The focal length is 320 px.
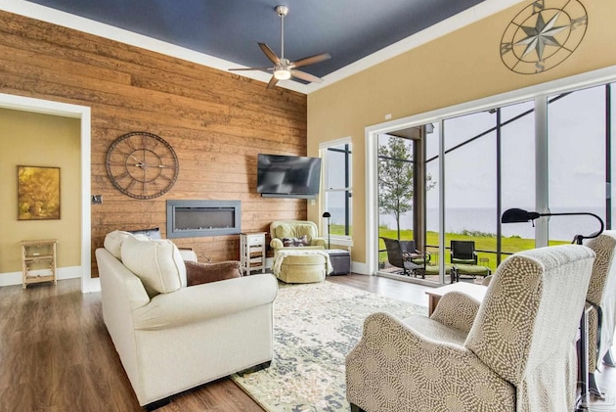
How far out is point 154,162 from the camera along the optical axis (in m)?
5.01

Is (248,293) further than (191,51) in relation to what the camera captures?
No

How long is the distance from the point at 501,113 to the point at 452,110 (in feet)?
1.93

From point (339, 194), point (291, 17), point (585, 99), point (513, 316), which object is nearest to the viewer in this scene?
point (513, 316)

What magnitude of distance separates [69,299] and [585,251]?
16.9 feet

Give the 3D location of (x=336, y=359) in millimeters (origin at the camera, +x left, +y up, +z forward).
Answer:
(-223, -1186, 2514)

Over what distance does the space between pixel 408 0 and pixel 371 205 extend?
3.02 metres

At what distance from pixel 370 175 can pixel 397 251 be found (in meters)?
1.41

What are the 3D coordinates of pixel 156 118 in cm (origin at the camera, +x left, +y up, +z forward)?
(234, 135, 503)

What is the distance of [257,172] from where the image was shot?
5.99 metres

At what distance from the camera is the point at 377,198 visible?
5.69m

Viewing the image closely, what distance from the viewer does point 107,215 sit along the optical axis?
15.2 ft

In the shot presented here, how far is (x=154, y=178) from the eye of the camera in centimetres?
502

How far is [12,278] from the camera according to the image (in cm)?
490

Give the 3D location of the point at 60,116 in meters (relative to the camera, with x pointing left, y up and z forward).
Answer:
(4.10, 1.47, 5.38)

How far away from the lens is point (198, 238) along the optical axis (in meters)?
5.42

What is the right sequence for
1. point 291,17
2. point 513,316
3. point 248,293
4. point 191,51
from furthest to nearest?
point 191,51 → point 291,17 → point 248,293 → point 513,316

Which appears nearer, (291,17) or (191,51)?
(291,17)

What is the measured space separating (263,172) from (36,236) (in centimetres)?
375

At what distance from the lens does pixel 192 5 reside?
407cm

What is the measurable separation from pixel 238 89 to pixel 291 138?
1.43 metres

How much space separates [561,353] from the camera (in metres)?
1.41

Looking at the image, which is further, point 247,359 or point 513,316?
point 247,359
